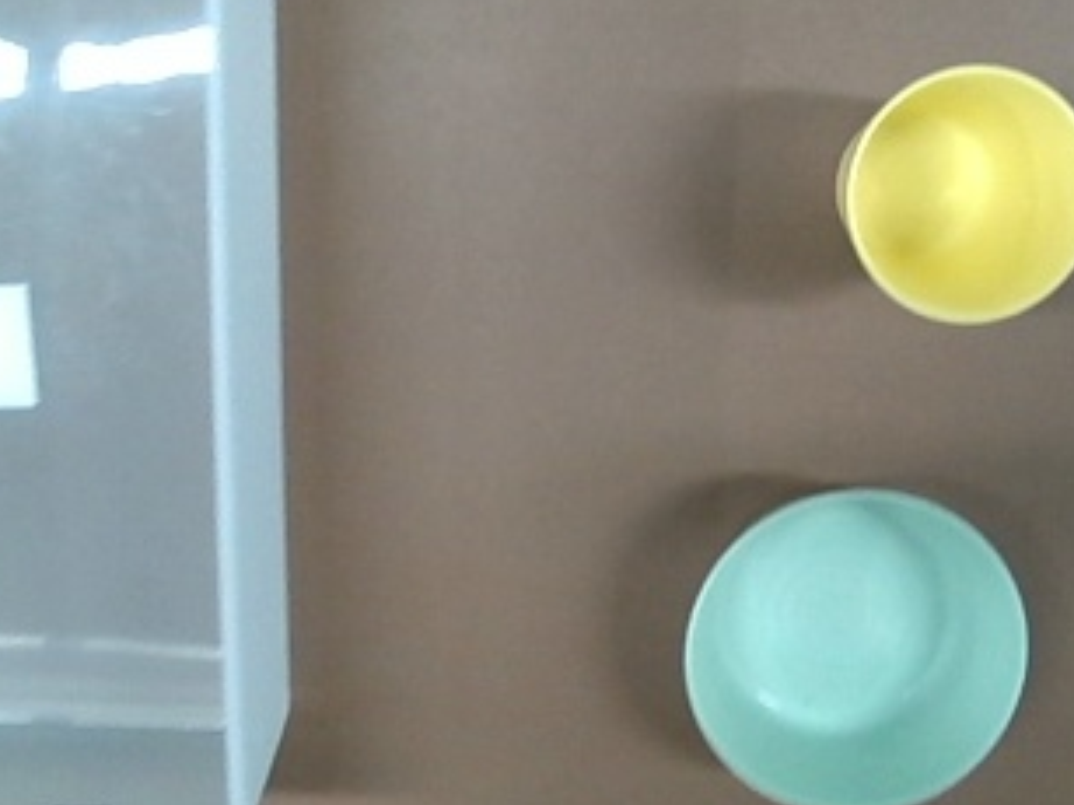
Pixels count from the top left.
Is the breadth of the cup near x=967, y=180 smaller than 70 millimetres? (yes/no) No
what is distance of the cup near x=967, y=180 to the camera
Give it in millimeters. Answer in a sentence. The cup near x=967, y=180 has a depth from the camera of 482 millimetres.
